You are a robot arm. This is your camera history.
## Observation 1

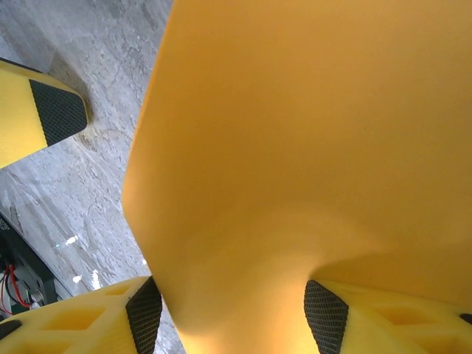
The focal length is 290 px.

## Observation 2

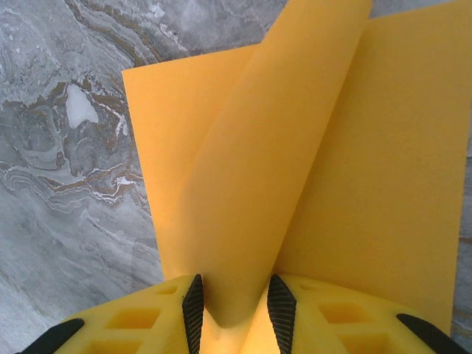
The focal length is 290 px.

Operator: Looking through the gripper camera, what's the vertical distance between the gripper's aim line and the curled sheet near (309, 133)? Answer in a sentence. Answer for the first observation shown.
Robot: To line the gripper up with the curled sheet near (309, 133) in its own frame, it must move 5.2 centimetres up.
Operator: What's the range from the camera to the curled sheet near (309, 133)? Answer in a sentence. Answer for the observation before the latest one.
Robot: The picture puts the curled sheet near (309, 133) at a depth of 7.1 centimetres.
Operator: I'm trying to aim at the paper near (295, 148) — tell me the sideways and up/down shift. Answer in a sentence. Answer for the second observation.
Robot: Depth aside, aligning with the paper near (295, 148) needs a move of 1.4 centimetres to the right and 4.6 centimetres up.
